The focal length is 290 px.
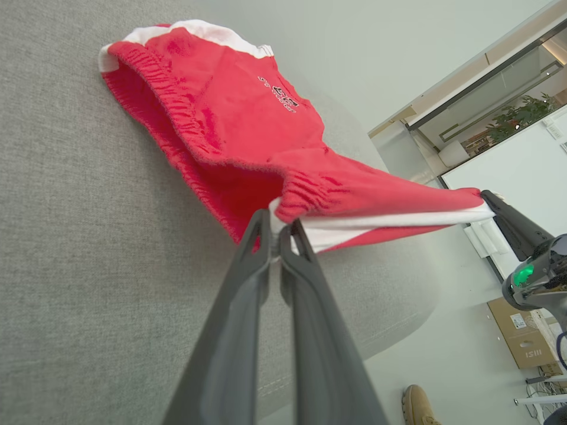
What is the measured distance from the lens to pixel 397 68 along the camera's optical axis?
101.0 centimetres

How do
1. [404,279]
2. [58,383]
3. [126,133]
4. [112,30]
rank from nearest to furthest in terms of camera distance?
[58,383] → [126,133] → [112,30] → [404,279]

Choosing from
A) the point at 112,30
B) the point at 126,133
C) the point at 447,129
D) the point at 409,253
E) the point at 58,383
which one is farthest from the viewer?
the point at 447,129

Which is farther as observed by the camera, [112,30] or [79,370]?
[112,30]

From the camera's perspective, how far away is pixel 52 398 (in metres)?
0.116

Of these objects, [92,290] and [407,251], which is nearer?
[92,290]

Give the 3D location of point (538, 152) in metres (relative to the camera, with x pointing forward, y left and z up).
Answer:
(3.185, -2.782, 0.654)

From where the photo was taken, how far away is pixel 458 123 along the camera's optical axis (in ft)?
13.271

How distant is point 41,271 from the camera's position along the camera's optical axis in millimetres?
124

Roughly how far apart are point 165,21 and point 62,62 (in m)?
0.140

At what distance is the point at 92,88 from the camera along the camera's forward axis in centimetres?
17.3

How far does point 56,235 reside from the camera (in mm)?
132

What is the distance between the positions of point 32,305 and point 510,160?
4301 millimetres

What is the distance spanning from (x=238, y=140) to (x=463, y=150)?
4638 millimetres

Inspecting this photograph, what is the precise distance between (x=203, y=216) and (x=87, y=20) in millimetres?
168

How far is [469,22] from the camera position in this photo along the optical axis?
2.998 feet

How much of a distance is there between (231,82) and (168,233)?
0.543 ft

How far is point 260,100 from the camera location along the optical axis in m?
0.289

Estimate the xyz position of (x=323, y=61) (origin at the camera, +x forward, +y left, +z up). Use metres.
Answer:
(0.889, -0.124, 0.473)

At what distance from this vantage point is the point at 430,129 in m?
4.045

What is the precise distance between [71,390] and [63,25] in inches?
8.67

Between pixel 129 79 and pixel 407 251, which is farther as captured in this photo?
pixel 407 251

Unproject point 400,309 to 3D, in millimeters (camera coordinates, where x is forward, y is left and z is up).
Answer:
(399, -157, -130)
